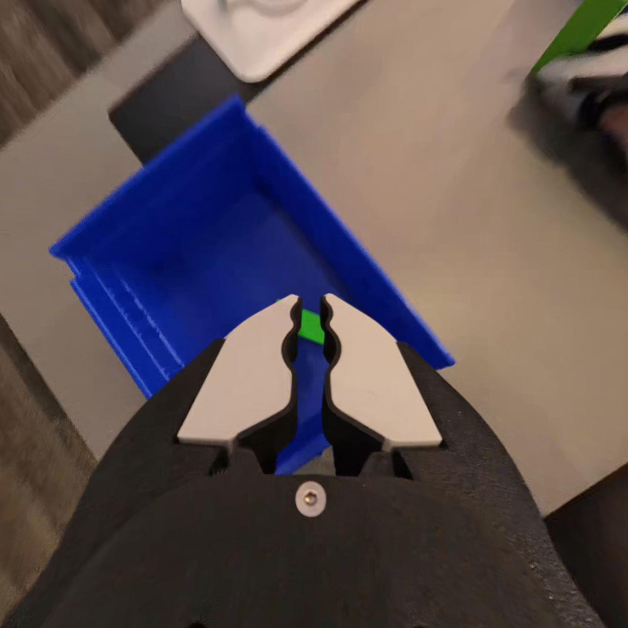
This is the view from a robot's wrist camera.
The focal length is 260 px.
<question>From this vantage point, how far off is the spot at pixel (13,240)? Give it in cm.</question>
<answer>34.9 centimeters</answer>
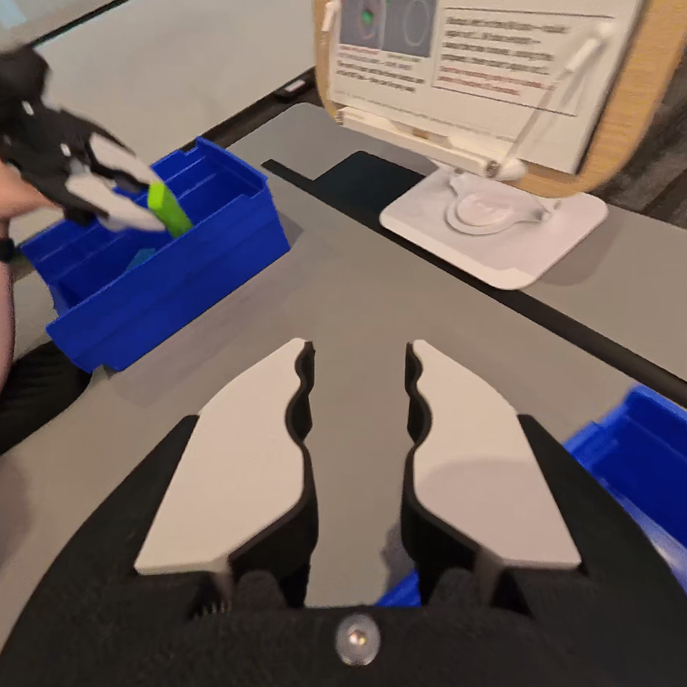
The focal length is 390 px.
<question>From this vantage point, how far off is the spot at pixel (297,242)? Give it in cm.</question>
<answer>54.8 centimeters</answer>
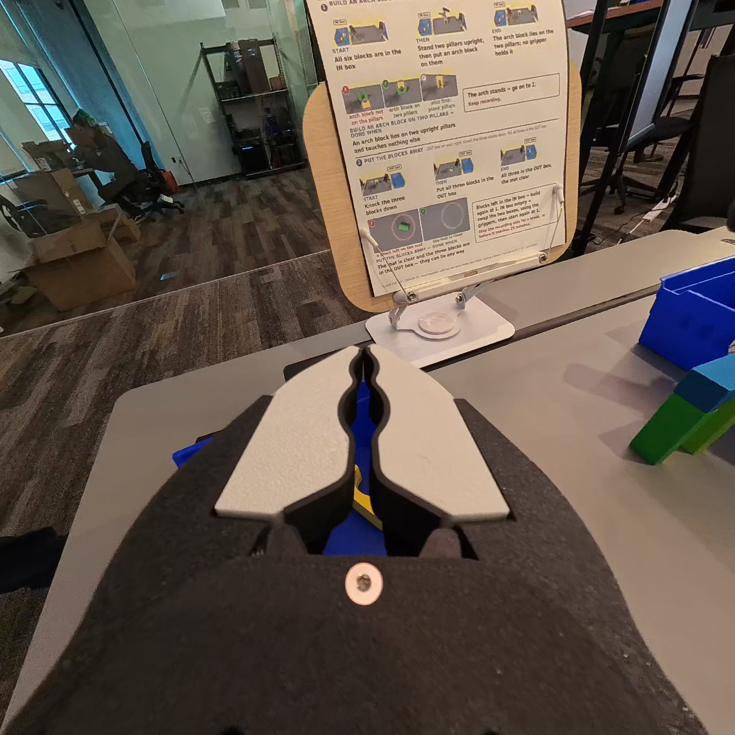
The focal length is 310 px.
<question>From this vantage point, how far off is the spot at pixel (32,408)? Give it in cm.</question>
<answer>165.8 centimeters</answer>
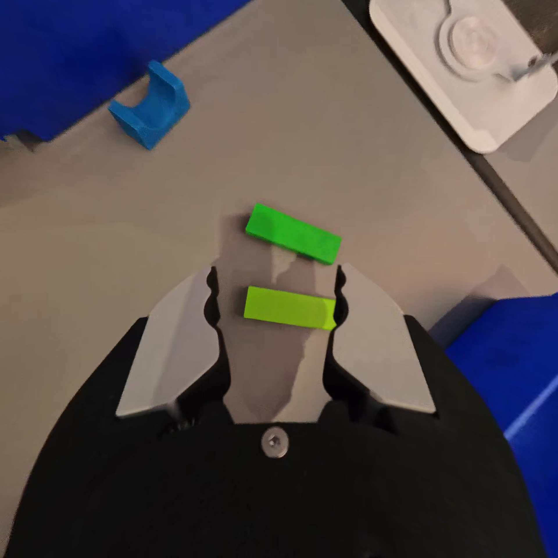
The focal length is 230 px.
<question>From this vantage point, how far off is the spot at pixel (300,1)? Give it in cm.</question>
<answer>25.9 centimeters</answer>
